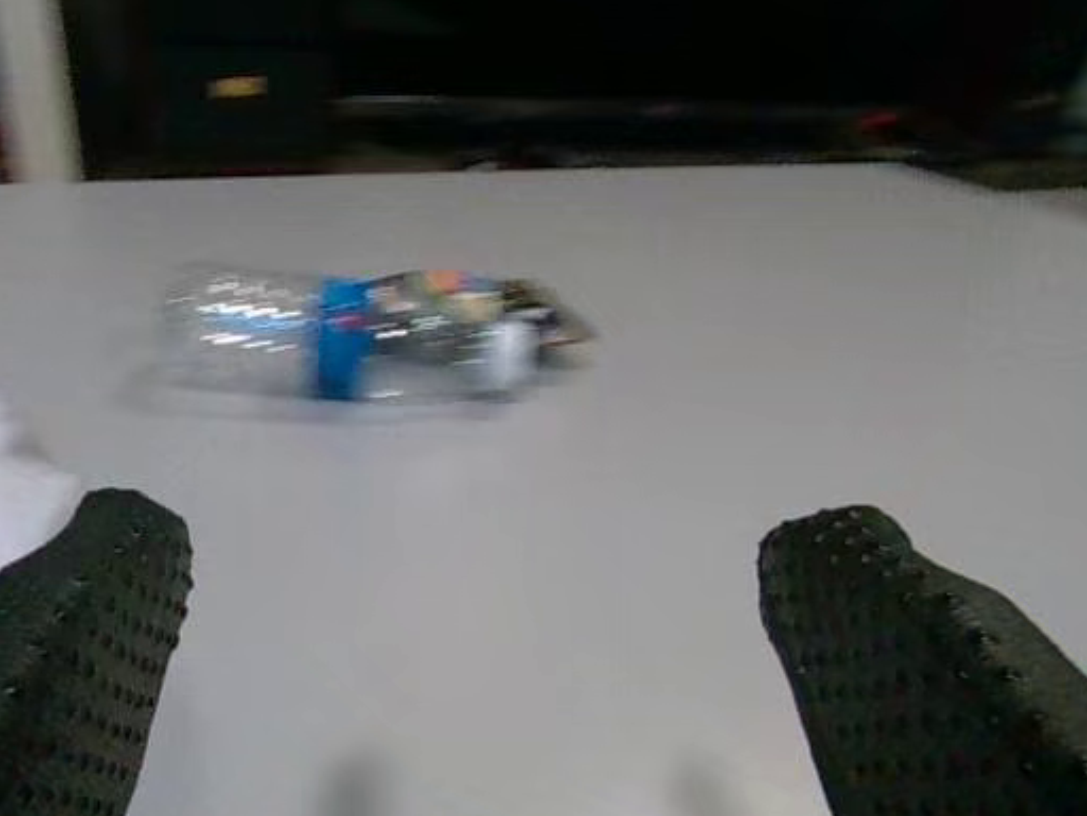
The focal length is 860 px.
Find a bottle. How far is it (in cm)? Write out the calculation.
Pixel: (277, 334)
Opposite edges: (162, 329), (537, 341)
Span in pixels = sqrt((537 - 162)^2 + (341 - 329)^2) = 375 px
True span ≈ 15.4 cm
Distance = focal length * true span / span in pixels = 860 * 15.4 / 375 = 35.3 cm
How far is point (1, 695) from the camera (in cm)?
6.2
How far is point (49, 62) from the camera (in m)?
0.940
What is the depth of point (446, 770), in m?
0.199
